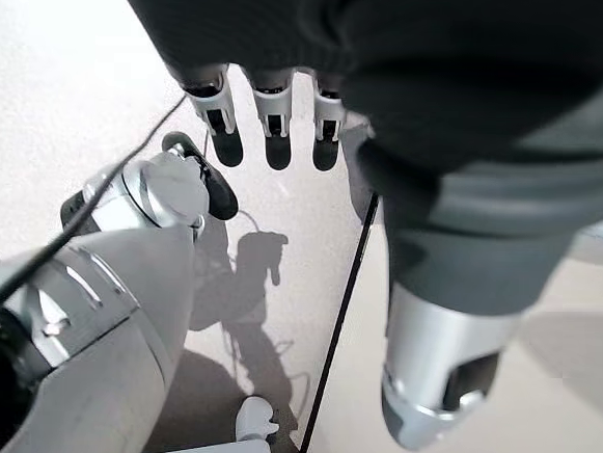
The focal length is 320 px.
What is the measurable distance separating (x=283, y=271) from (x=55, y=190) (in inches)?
19.49

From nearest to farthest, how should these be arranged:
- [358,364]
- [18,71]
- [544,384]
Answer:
[544,384] → [18,71] → [358,364]

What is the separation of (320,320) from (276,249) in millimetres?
239

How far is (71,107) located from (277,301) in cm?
57.8

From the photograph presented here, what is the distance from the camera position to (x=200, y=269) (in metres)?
0.73

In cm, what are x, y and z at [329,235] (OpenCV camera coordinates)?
(7.0, 2.3, 81.7)

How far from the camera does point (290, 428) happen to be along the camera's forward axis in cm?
87.9

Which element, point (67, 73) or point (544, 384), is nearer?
point (544, 384)

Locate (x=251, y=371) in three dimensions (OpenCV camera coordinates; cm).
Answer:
(-13.3, 38.3, 81.3)

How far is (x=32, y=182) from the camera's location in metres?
0.59

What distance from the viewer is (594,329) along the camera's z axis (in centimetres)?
37.0

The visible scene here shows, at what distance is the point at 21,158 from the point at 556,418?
35.70 inches

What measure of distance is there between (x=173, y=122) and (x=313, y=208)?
355 millimetres

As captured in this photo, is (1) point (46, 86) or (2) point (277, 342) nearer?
(1) point (46, 86)

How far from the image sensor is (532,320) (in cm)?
43.1

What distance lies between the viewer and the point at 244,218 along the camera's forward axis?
2.433ft

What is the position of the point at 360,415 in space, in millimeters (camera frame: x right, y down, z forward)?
(137, 441, 721)

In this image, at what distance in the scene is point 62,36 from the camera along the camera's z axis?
1.858 feet

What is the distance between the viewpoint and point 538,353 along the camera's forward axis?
1.368 ft

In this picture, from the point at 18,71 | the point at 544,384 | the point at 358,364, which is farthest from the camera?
the point at 358,364

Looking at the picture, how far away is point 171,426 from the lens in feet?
2.52

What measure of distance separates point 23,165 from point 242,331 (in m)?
0.56

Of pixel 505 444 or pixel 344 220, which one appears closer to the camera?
pixel 505 444
